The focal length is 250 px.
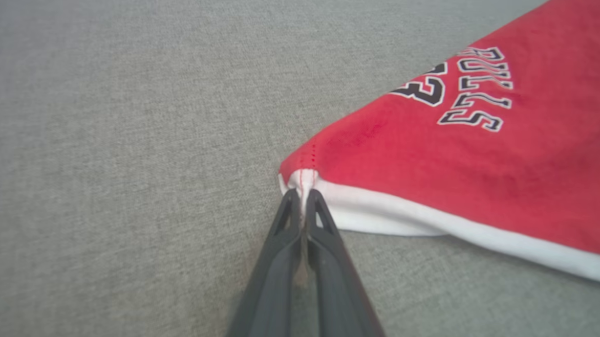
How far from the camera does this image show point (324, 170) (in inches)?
4.25

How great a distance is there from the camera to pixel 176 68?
0.452 feet

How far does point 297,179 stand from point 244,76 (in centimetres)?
7.4

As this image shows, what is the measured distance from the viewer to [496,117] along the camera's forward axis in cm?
11.3

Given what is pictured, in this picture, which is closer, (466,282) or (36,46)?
(466,282)

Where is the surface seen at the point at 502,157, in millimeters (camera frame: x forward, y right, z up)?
(109, 93, 5)

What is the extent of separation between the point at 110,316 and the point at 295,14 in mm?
204

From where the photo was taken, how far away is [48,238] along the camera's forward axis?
0.287ft

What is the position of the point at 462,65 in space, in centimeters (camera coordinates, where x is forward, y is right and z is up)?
(12.8, 8.5, 5.4)

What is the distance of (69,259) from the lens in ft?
0.280

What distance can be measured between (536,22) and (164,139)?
0.664 feet

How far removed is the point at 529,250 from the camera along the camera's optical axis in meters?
0.101

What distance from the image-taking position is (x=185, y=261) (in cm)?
9.0

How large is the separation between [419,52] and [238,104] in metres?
0.138

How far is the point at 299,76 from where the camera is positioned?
0.482ft

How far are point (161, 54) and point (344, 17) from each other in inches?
5.29

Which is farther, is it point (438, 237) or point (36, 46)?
point (36, 46)

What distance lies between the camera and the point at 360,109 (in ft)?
0.392

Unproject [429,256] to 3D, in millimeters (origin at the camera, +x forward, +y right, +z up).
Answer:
(104, 56, -38)

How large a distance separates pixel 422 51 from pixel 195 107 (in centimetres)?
16.2

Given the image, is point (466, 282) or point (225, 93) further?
point (225, 93)
